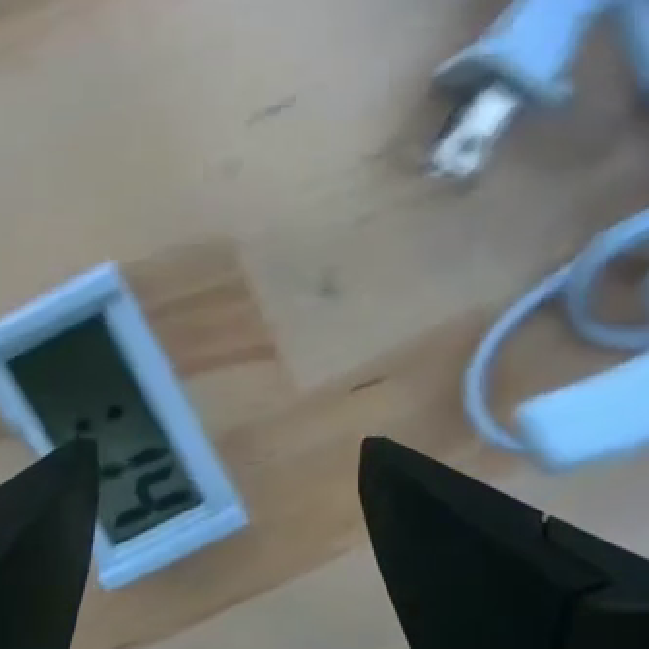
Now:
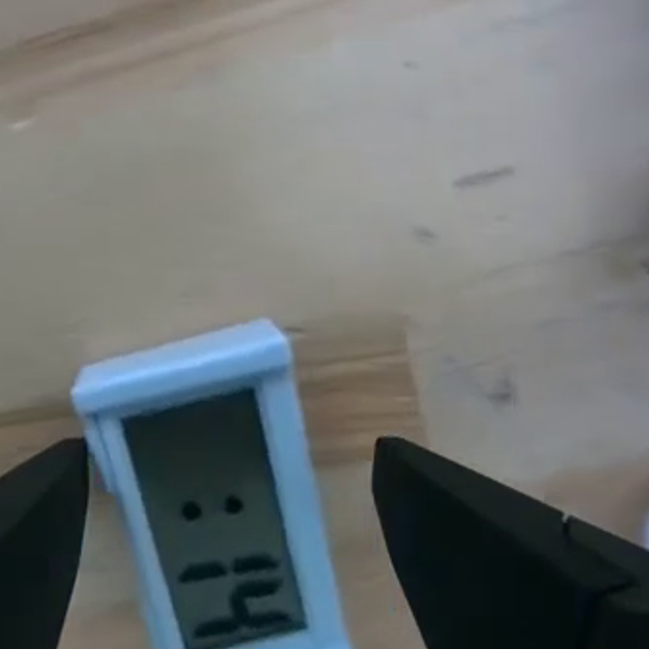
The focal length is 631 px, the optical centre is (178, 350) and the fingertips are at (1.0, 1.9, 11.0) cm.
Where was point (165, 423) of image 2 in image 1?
[40, 357]
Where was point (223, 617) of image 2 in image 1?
[134, 506]
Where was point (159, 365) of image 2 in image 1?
[21, 311]
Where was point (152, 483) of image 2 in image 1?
[45, 409]
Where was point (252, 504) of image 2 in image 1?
[129, 408]
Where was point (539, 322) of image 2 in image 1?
[345, 224]
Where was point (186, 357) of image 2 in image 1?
[41, 300]
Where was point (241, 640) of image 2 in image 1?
[155, 522]
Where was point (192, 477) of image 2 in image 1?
[76, 397]
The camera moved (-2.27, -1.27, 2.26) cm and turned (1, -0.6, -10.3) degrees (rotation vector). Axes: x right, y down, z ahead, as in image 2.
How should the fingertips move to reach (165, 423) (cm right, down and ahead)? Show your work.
Same point in image 1: (40, 357)
Lens distortion: small
Without the rotation = (40, 357) rotated by (-1, 0.6, 10.3) degrees = (47, 344)
Disparity in x = 47 - 165 = -118 px
Pixels from centre = 47 - 178 = -131 px
Depth = (focal length × move right - pixels from centre × move ahead) / disparity = (631 × (-2.27) - (-131) × 2.26) / (-118) = (-1432.37 - (-296.06)) / (-118) = -1136.31 / (-118) = 9.6 cm
Right of the camera = (x - centre x) × depth / focal length = (165 - 178) × 9.6 / 631 = -0.2 cm
Down from the camera = (y - centre y) × depth / focal length = (423 - 350) × 9.6 / 631 = 1.1 cm
Offset = (right, down, depth) - fingertips = (-0.2, 1.1, 9.6) - (1.0, 1.9, 11.0) = (-1.2, -0.8, -1.4) cm
Is that point where the fingertips would close? maybe
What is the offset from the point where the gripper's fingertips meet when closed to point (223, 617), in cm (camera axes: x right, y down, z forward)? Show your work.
Same point in image 1: (134, 506)
Lens distortion: small
Without the rotation = (134, 506) rotated by (-1, 0.6, 10.3) degrees = (112, 508)
Disparity in x = 112 - 223 = -111 px
Pixels from centre = 112 - 178 = -66 px
Depth = (focal length × move right - pixels from centre × move ahead) / disparity = (631 × (-2.27) - (-66) × 2.26) / (-111) = (-1432.37 - (-149.16)) / (-111) = -1283.21 / (-111) = 11.6 cm
Right of the camera = (x - centre x) × depth / focal length = (223 - 178) × 11.6 / 631 = 0.8 cm
Down from the camera = (y - centre y) × depth / focal length = (617 - 350) × 11.6 / 631 = 4.9 cm
Offset = (right, down, depth) - fingertips = (0.8, 4.9, 11.6) - (1.0, 1.9, 11.0) = (-0.2, 3.0, 0.6) cm
Is that point where the fingertips would close? no
